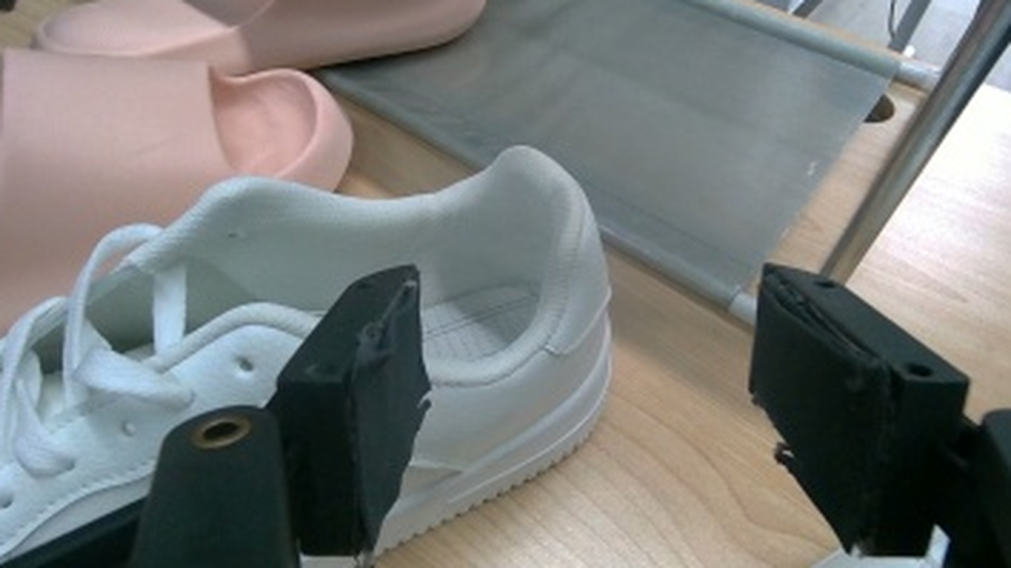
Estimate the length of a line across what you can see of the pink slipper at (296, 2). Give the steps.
Physical size ≈ 22.6 cm
Opposite edges: (101, 2), (484, 2)
Size in pixels = 484 - 101 = 383 px
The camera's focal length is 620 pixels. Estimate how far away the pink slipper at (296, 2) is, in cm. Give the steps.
Depth = focal length * physical size / size in pixels = 620 * 22.6 / 383 = 36.6 cm
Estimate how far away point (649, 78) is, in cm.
39.5
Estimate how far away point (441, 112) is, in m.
0.363
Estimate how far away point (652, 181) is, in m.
0.332
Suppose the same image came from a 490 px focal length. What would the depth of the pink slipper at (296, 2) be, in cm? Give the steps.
Depth = focal length * physical size / size in pixels = 490 * 22.6 / 383 = 28.9 cm
